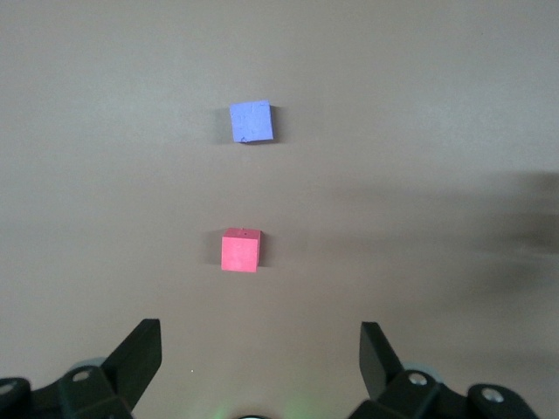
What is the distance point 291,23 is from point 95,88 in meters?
0.349

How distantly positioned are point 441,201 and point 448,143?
0.102 meters

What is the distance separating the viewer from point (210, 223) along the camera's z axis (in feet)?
2.031

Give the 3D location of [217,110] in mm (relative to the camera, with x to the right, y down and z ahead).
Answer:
(-111, -177, 581)

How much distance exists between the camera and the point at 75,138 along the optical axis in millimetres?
591

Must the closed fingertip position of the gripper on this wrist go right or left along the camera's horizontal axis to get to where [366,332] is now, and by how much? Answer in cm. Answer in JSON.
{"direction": "right", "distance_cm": 4.6}

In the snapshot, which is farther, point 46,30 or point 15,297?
point 15,297

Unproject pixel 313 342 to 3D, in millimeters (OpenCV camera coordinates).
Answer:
(61, 254, 664)

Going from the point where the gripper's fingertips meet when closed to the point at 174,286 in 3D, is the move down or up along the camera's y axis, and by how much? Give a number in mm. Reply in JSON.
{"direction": "down", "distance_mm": 78}

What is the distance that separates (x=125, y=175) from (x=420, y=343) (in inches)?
25.36

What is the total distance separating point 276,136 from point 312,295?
0.994 feet

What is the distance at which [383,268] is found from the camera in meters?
0.634

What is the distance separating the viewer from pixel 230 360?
0.673 m

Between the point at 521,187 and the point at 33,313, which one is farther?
the point at 33,313

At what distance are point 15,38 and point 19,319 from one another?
51.2 cm

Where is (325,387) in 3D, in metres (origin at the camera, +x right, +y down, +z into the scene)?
(0.087, 0.353, 0.683)

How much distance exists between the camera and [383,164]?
597 mm

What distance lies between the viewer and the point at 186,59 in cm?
56.5

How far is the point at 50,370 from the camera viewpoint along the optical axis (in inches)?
26.76

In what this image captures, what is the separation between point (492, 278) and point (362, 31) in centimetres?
50.6

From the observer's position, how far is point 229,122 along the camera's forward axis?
58.5cm

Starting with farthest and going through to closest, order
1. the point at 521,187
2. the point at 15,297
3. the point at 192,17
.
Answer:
the point at 15,297 > the point at 521,187 > the point at 192,17

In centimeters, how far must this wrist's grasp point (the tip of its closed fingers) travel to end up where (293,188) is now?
45.5

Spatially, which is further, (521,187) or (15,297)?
(15,297)

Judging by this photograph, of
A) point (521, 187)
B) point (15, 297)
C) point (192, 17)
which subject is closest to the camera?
point (192, 17)

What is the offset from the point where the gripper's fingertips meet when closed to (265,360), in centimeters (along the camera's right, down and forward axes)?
(-2.2, 23.1, 50.8)

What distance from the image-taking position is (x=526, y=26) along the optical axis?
1.810ft
